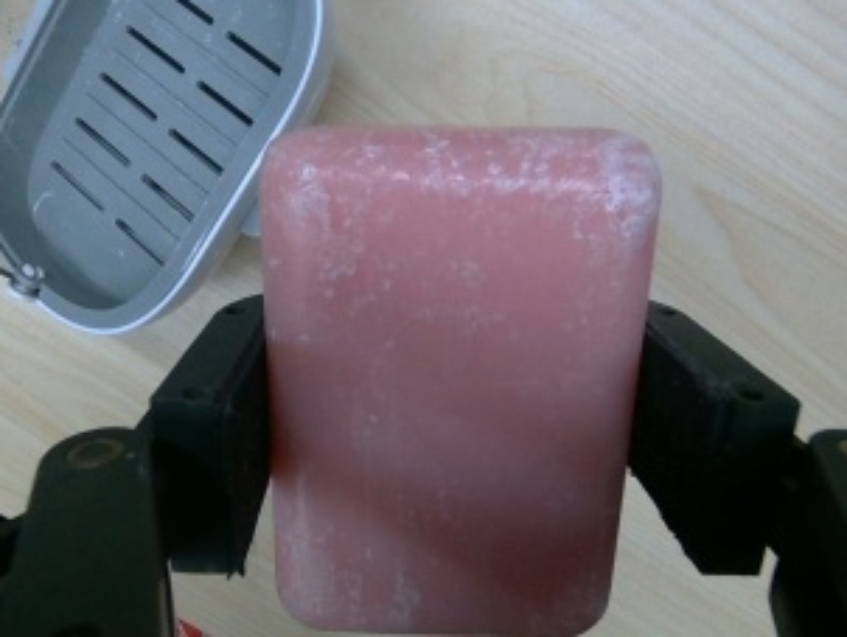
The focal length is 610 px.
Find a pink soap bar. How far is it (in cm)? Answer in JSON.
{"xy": [455, 242], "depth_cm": 6.8}
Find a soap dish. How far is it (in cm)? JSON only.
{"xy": [130, 71], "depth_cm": 18.5}
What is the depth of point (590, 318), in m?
0.070
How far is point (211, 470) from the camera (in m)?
0.069
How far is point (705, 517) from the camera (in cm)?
7.2
